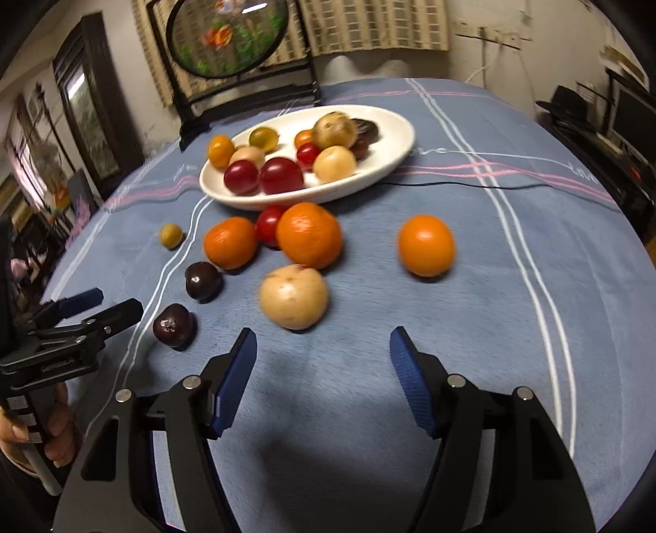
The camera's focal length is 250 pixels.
(1) What's nearer the camera in this picture, the lone orange at (427, 245) or the plate at (394, 164)?
Solution: the lone orange
(2) Between the pale tan fruit at (294, 302) and the point at (145, 206), which is at greater depth?
Solution: the point at (145, 206)
(3) Estimate the camera's range to the point at (435, 291).
Solution: ~0.149 m
(4) For the log: distance between the lone orange at (427, 245) and the pale tan fruit at (294, 302)?
Solution: ~0.083 m
